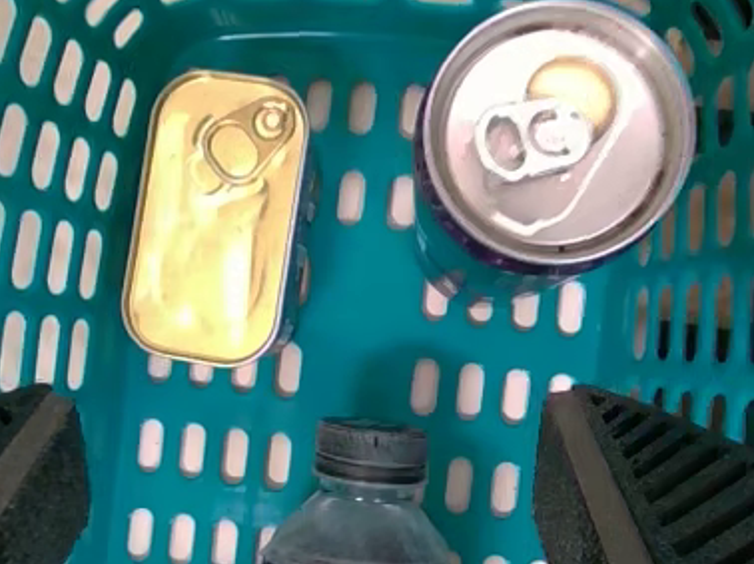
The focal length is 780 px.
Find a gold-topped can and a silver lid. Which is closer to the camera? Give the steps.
Gold-topped can: pixel (228, 194), depth ≈ 26.3 cm
Silver lid: pixel (559, 124), depth ≈ 16.1 cm
Comparison: 16.1 < 26.3
Closer to the camera: silver lid
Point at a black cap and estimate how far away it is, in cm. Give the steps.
Pixel: (356, 449)
Edges: (316, 451), (425, 451)
Apparent size = 425 − 316 = 109 px
True size ≈ 3.7 cm
Depth = focal length × true size / apparent size = 780 × 3.7 / 109 = 26.5 cm
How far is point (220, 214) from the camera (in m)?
0.263
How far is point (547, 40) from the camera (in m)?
0.161
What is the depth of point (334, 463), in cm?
26.2
